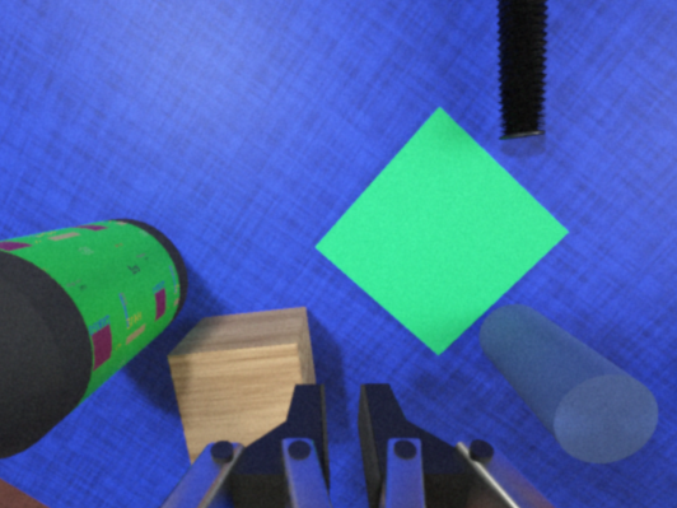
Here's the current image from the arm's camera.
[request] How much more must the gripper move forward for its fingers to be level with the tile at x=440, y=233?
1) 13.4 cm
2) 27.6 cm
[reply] 1
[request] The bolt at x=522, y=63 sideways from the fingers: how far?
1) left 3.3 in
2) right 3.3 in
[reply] 2
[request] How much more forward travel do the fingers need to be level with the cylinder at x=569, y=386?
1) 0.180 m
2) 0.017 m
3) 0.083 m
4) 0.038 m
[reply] 4
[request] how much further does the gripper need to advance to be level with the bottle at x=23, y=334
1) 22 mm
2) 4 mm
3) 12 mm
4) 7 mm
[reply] 1
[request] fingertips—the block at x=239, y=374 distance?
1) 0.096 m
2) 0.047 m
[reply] 1
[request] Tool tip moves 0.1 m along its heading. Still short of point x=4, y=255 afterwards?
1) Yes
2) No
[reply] 2
